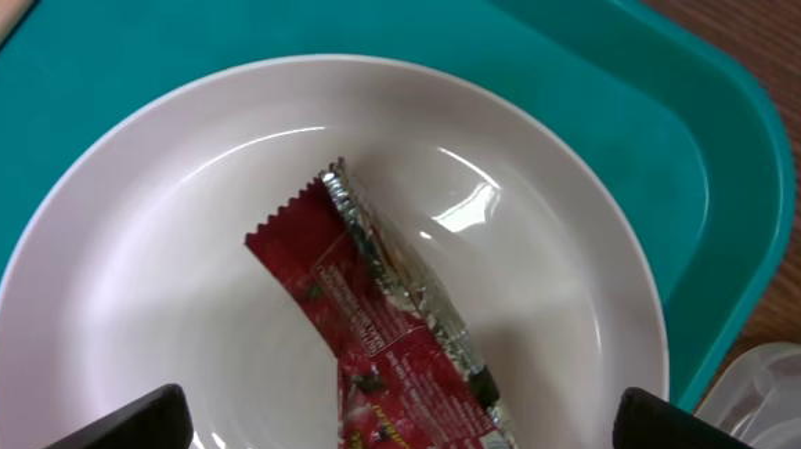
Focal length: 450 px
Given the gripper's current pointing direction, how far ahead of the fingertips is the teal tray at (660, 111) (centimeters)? 7.0 centimeters.
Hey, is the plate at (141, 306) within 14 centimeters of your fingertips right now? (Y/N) Y.
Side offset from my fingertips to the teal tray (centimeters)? 7.9 centimeters to the right.
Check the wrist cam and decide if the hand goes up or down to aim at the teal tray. Up.
